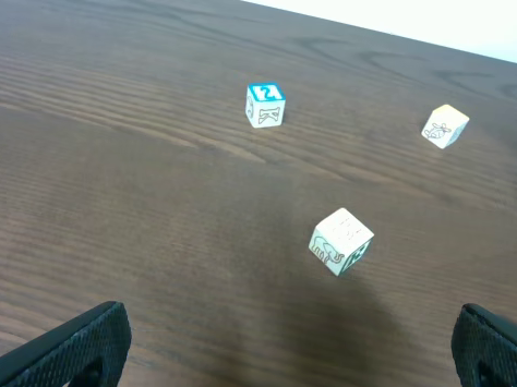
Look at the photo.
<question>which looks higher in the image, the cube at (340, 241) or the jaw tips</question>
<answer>the cube at (340, 241)</answer>
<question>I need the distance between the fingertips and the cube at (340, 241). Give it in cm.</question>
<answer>14.3 centimeters</answer>
